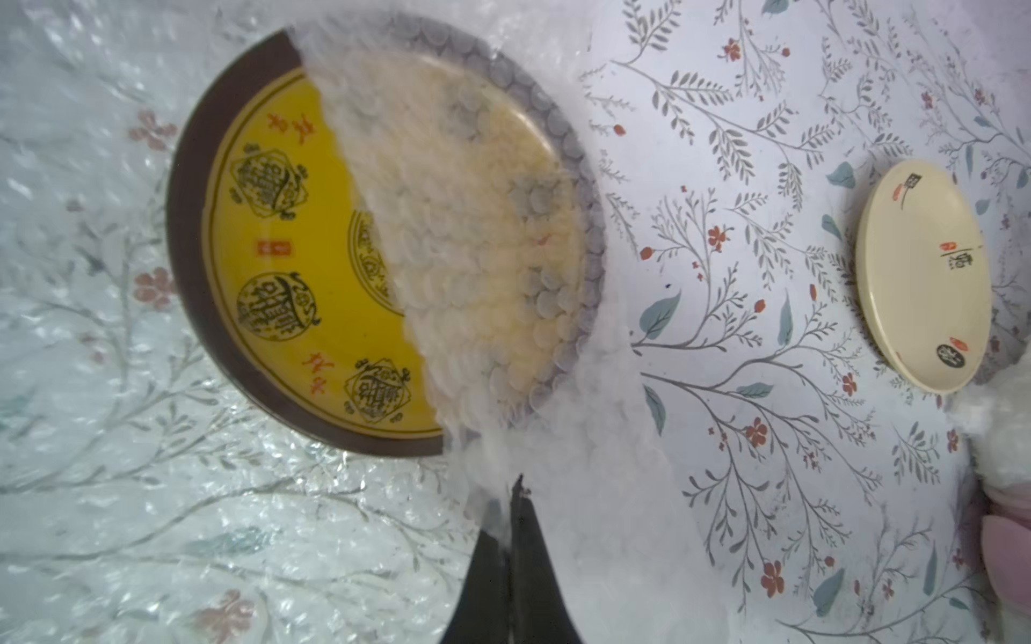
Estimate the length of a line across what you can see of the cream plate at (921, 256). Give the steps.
True size ≈ 15.5 cm
Edges: (915, 160), (932, 391)
Size in the image = √((932 − 915)² + (391 − 160)²) = 232 px
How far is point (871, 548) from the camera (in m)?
0.236
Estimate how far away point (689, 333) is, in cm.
19.6
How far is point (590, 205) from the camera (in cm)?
16.1
